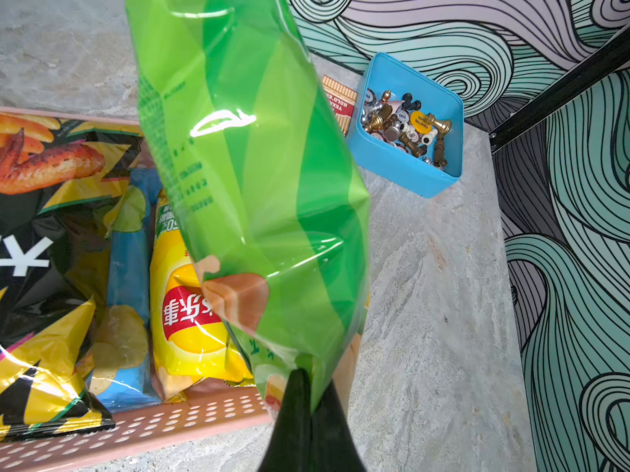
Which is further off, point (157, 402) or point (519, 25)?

point (519, 25)

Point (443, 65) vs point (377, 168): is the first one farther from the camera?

Yes.

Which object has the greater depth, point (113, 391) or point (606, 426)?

point (606, 426)

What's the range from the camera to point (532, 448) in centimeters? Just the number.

39.7

